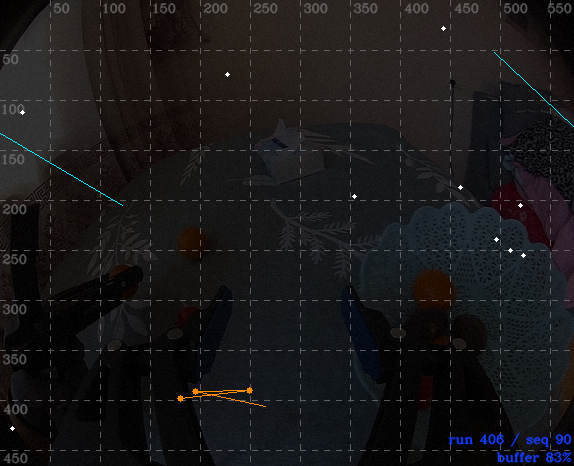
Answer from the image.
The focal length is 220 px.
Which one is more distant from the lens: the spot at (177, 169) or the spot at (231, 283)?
The spot at (177, 169).
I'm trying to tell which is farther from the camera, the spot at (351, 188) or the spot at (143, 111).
The spot at (143, 111).
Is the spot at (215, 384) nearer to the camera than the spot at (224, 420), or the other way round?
The spot at (224, 420).
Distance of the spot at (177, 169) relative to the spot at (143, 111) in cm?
43.7 cm.
